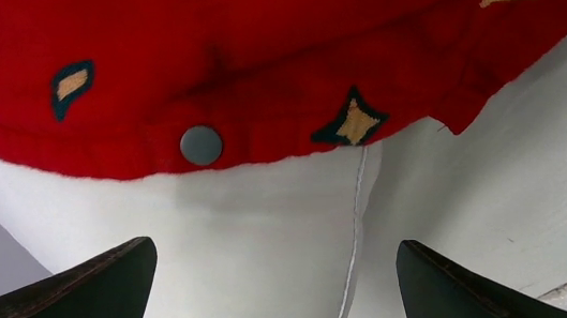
Question: From the metal snap seen at (202,145), is the pillow seen at (243,257) down or up in the frame?
1: up
2: down
Answer: 2: down

Question: Does the gripper move away from the pillow seen at (243,257) when it travels right?
1: No
2: Yes
Answer: 2: Yes

Question: In this image, should the gripper shift left or right to widen the gap between itself and the metal snap seen at (202,145)?
1: right
2: left
Answer: 1: right

